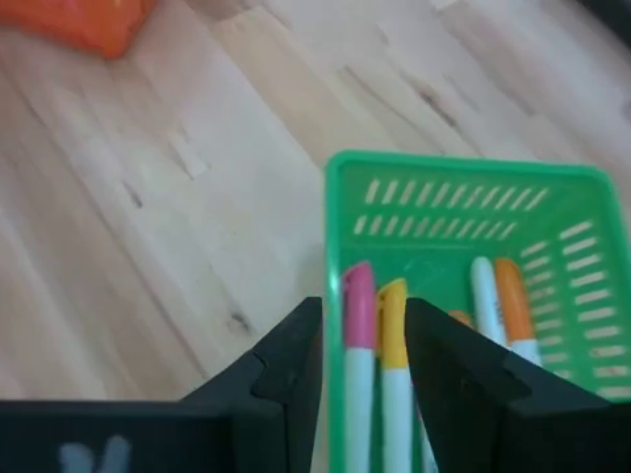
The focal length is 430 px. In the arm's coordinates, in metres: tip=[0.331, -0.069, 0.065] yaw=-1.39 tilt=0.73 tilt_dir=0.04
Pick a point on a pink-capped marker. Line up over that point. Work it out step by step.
Pink-capped marker: pixel (358, 280)
Spot straight below the gripper: (324, 346)
Gap right in the image ≈ 0.010 m
Gap up in the image ≈ 0.023 m
Image right, in the arm's axes = (cos(yaw), sin(yaw)) = (cos(-1.39), sin(-1.39)) = (0.180, -0.984)
Image up, in the arm's axes = (-sin(yaw), cos(yaw)) = (0.984, 0.180)
Move = gap right × image right + gap up × image up = 0.010 × (0.180, -0.984) + 0.023 × (0.984, 0.180) = (0.024, -0.006) m
Target = tip + move = (0.331, -0.069) + (0.024, -0.006) = (0.355, -0.075) m
Length of the move = √(0.024² + (-0.006)²) = 0.025 m
Already lined up (within 0.02 m)? 0.025 ≥ 0.02, so no
